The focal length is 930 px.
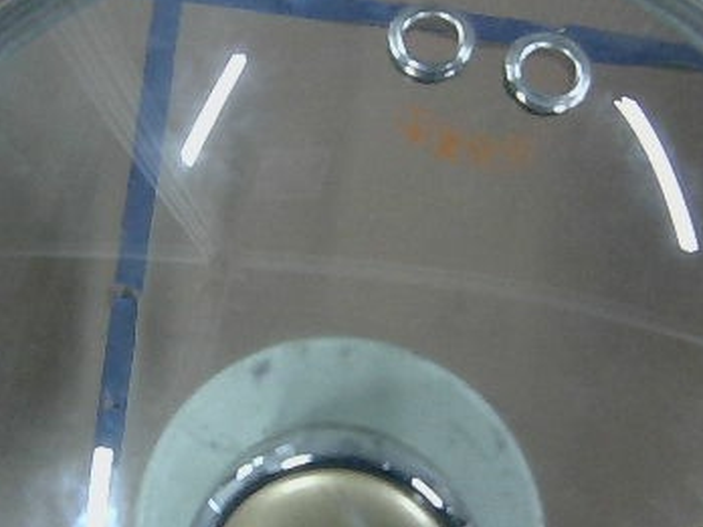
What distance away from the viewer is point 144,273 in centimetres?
31.1

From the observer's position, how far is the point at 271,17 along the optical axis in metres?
0.295

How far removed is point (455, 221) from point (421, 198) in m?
0.013

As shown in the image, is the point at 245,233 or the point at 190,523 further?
the point at 245,233

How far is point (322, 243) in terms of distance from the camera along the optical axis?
30.8cm

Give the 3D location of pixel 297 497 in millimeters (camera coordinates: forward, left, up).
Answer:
(137, 8, -35)

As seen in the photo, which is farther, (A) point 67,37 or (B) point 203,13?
(B) point 203,13

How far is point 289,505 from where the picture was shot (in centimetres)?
13.7

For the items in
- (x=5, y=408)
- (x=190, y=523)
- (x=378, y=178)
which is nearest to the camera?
(x=190, y=523)

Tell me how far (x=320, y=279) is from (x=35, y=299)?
0.093m

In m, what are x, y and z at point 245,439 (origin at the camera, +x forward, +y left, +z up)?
(0.153, 0.018, -0.029)

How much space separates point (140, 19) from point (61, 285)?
3.53 inches

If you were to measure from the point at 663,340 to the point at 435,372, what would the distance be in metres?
0.194

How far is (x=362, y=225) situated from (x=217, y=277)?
0.052 meters

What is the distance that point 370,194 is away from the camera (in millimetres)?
303

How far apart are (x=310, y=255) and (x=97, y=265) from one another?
0.071 meters

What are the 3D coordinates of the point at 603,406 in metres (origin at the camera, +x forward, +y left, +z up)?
(0.328, -0.085, -0.049)

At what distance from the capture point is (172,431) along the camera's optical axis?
0.154 m

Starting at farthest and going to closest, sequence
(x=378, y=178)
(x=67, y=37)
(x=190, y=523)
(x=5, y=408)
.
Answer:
(x=378, y=178)
(x=5, y=408)
(x=67, y=37)
(x=190, y=523)

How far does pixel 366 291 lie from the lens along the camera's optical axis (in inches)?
12.37

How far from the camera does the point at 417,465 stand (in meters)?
0.141

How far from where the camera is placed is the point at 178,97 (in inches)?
11.47

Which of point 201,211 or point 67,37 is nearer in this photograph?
point 67,37
